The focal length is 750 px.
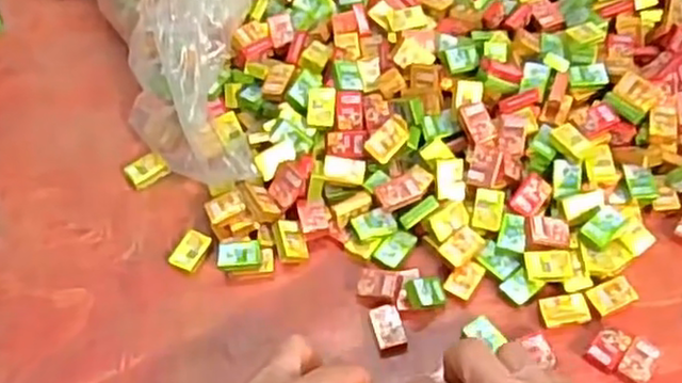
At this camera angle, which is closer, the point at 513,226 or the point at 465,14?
the point at 513,226

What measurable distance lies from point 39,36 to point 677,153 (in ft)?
1.541

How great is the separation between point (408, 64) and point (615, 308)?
0.196 metres

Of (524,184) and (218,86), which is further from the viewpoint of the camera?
(218,86)

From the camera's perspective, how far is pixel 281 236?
45.4 cm

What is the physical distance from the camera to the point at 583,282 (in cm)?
43.7

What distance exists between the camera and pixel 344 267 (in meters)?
0.460

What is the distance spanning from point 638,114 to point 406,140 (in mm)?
148

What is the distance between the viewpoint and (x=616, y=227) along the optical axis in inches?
17.16

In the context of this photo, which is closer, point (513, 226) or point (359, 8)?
point (513, 226)

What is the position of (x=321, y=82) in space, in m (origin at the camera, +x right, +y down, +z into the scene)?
(-0.013, -0.073, 0.502)

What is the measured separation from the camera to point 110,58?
56.3 cm

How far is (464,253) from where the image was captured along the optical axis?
0.442 m

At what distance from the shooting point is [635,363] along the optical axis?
1.333 feet

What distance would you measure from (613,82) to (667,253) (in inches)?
4.46

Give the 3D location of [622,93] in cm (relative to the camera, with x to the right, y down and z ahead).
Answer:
(17.9, -6.2, 48.2)

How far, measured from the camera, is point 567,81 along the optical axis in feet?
1.603

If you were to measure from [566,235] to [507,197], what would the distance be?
4.2cm

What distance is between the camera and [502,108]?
1.566 feet

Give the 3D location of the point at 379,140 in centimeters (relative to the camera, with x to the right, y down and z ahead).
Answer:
(2.4, -3.2, 46.8)
